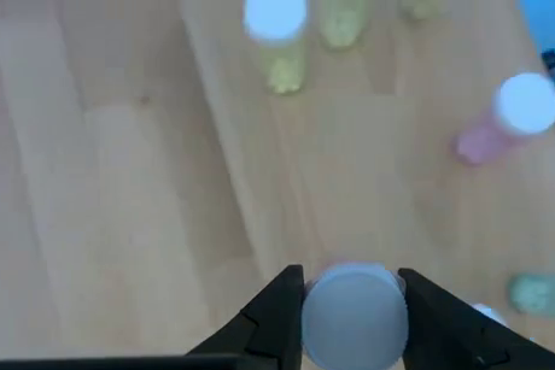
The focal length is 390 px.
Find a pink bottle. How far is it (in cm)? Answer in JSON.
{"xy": [525, 112], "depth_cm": 16.3}
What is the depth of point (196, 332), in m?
0.253
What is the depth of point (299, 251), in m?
0.216
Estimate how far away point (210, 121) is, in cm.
27.2
